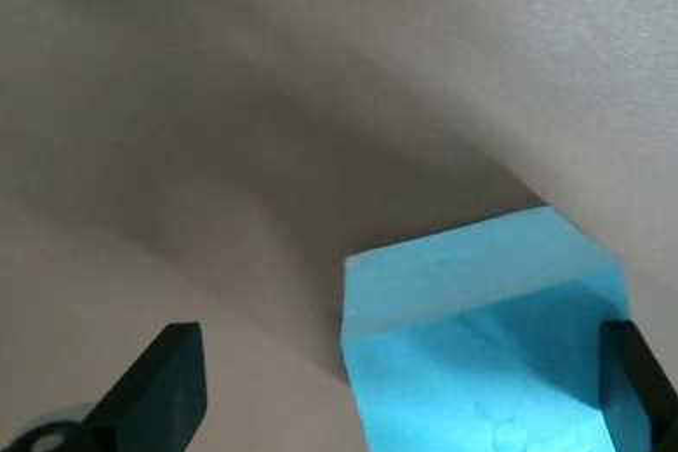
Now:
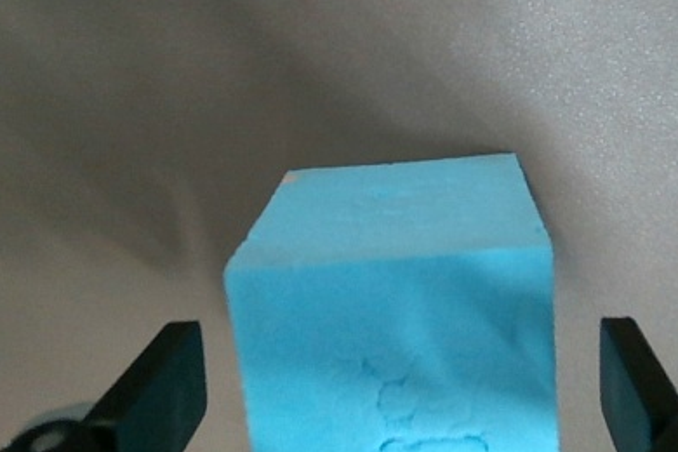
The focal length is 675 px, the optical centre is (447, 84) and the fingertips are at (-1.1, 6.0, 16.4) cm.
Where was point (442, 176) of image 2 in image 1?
[493, 234]
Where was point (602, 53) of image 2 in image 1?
[615, 79]
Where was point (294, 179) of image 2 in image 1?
[357, 262]
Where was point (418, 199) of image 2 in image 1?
[481, 256]
